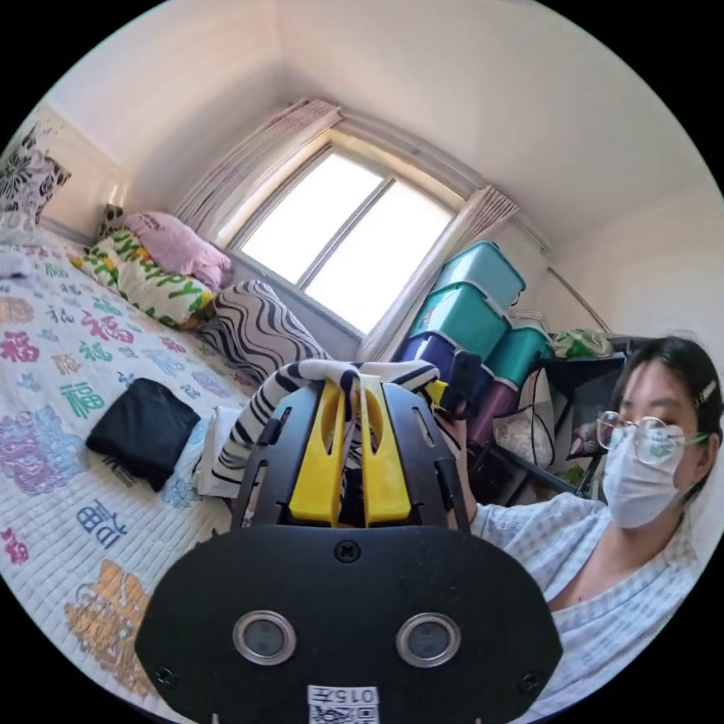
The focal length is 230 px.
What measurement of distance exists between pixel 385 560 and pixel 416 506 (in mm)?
22

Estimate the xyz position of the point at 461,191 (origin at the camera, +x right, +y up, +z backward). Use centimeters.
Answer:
(102.4, 173.9, -187.0)

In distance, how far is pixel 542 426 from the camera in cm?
82.5

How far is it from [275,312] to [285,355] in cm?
30.7

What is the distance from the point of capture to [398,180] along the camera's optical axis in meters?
1.996

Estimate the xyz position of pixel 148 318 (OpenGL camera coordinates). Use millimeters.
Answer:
(-1131, 245, -899)

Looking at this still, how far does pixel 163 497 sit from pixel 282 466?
0.465 meters

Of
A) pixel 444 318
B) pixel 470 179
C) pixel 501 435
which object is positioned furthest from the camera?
pixel 470 179

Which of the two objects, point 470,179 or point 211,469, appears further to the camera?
point 470,179

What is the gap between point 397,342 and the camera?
1.540 m

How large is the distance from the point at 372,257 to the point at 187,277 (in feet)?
4.917

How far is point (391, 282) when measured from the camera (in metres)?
1.968

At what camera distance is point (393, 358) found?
4.820ft

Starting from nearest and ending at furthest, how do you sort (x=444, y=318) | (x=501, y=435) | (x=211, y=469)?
(x=211, y=469), (x=501, y=435), (x=444, y=318)

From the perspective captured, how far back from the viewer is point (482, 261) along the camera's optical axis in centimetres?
120.0

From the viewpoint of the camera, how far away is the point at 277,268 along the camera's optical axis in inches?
76.14

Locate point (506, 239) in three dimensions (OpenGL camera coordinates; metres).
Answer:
(1.434, 1.217, -1.850)

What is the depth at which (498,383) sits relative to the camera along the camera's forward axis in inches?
45.86

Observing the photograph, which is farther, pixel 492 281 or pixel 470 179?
pixel 470 179

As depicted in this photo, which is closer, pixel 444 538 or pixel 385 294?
pixel 444 538

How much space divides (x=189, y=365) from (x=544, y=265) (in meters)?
3.127

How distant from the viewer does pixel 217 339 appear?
50.72 inches

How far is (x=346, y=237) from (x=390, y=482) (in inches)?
87.90
